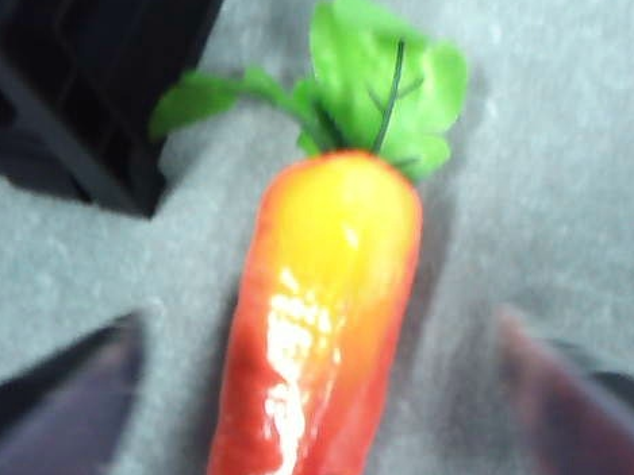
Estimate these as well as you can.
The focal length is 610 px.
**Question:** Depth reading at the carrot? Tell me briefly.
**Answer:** Approximately 0.124 meters.

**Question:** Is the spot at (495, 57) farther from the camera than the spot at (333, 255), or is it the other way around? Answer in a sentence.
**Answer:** The spot at (495, 57) is farther.

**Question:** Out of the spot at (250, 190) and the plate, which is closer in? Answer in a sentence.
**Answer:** This image doesn't seem to have a plate in it.

